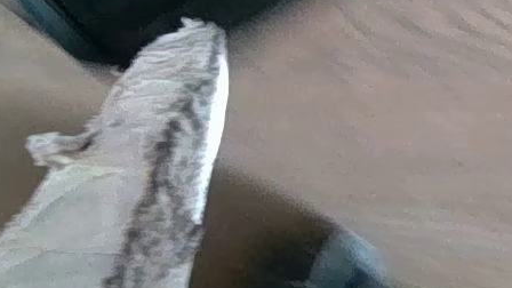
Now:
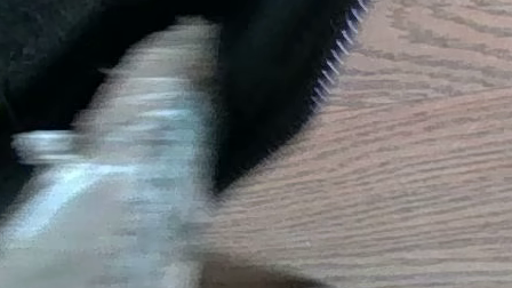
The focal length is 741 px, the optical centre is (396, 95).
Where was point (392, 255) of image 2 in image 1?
[397, 207]
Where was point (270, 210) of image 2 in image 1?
[308, 149]
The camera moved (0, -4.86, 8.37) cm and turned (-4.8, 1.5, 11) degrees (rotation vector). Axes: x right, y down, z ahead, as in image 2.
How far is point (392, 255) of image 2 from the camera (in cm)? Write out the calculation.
Same point in image 1: (397, 207)
Lens distortion: small
Corrected for the turn = (397, 207) rotated by (4.8, -1.5, -11) degrees = (393, 144)
Parallax in y = 144 - 255 = -111 px
Pixels from centre = 144 - 95 = 49 px
Depth = (focal length * move down - pixels from centre * move ahead) / parallax = (741 * (-4.86) - 49 * 8.37) / (-111) = (-3601.26 - 410.13) / (-111) = -4011.39 / (-111) = 36.1 cm
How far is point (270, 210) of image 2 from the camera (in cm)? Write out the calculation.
Same point in image 1: (308, 149)
Lens distortion: small
Corrected for the turn = (308, 149) rotated by (4.8, -1.5, -11) degrees = (295, 105)
Parallax in y = 105 - 210 = -105 px
Pixels from centre = 105 - 95 = 10 px
Depth = (focal length * move down - pixels from centre * move ahead) / parallax = (741 * (-4.86) - 10 * 8.37) / (-105) = (-3601.26 - 83.7) / (-105) = -3684.96 / (-105) = 35.1 cm
